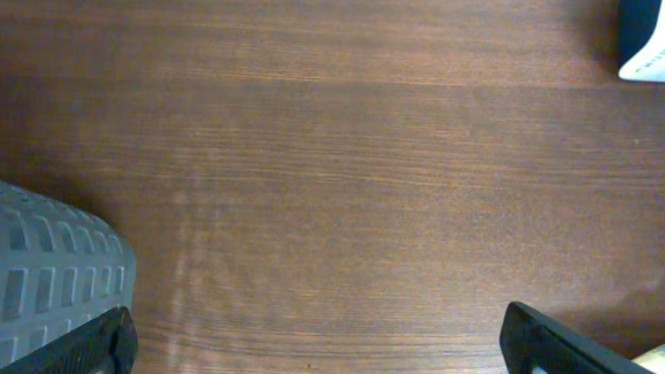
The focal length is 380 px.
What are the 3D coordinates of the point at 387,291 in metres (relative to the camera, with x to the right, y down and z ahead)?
(0.051, 0.098, 0.349)

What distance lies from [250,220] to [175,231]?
7.4 cm

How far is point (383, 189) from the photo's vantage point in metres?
0.367

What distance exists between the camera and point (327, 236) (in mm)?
358

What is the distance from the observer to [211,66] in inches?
15.44

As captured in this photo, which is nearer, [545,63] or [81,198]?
[81,198]

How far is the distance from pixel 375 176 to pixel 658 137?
28.4 cm

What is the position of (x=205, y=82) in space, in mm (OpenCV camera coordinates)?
(-134, -110, 389)

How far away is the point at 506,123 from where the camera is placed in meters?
0.381

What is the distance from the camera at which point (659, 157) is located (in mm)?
374

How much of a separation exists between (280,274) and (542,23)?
0.376m

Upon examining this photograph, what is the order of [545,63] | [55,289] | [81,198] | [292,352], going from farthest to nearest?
[545,63], [81,198], [292,352], [55,289]

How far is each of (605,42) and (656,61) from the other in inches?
2.27

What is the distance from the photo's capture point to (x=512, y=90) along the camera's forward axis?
38.7 cm

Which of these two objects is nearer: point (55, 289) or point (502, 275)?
point (55, 289)

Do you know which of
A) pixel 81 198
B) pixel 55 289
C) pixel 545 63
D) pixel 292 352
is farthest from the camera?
pixel 545 63

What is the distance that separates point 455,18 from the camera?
1.322 feet

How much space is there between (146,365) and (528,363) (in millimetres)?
356

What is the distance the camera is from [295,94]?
386 millimetres

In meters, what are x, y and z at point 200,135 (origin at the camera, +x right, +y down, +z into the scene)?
(-0.135, -0.053, 0.377)

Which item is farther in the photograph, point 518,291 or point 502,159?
point 502,159

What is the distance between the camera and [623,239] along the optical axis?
1.176 feet

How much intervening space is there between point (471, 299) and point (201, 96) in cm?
33.3
